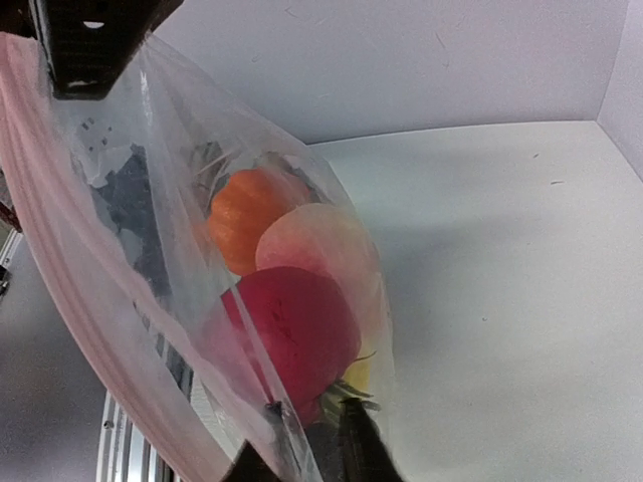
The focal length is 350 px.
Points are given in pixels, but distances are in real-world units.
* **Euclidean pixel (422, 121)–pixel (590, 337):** 0.424 m
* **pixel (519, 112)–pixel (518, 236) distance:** 0.283 m
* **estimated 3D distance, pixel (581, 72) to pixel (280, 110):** 0.545 m
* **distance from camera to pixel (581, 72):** 0.435 m
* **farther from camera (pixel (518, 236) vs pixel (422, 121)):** Pixel (422, 121)
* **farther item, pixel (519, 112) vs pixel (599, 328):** Pixel (519, 112)
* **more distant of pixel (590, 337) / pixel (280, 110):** Pixel (280, 110)
